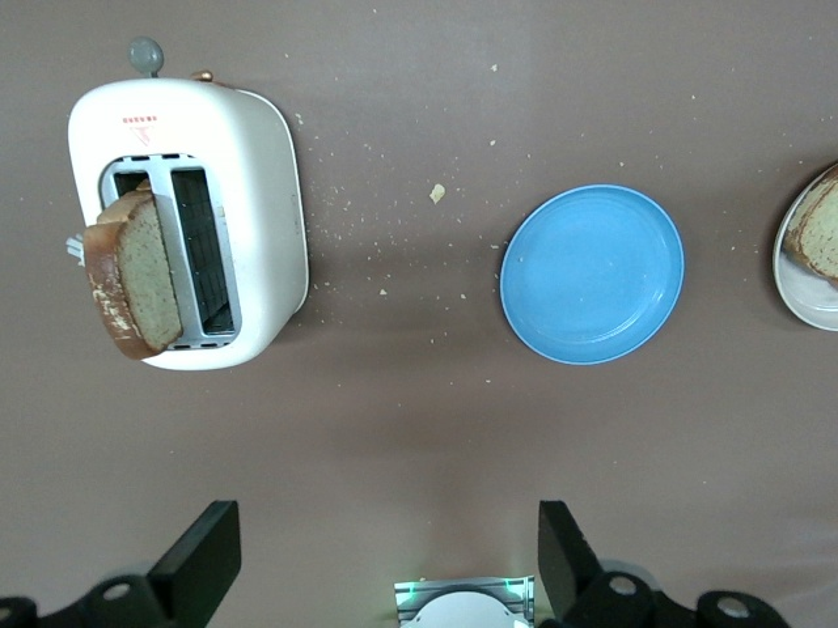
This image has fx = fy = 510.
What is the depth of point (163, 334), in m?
0.368
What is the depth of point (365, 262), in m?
0.553
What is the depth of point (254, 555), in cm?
68.4
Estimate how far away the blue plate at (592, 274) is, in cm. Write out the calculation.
True span ≈ 19.8 cm
Edge pixels: (500, 274), (682, 274)
Span in pixels = 682 - 500 = 182 px
Depth = focal length * true span / span in pixels = 510 * 19.8 / 182 = 55.5 cm
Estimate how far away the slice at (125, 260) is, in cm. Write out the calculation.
True span ≈ 10.7 cm
Edge pixels: (113, 204), (147, 358)
Span in pixels = sqrt((147 - 113)^2 + (358 - 204)^2) = 158 px
Depth = focal length * true span / span in pixels = 510 * 10.7 / 158 = 34.5 cm
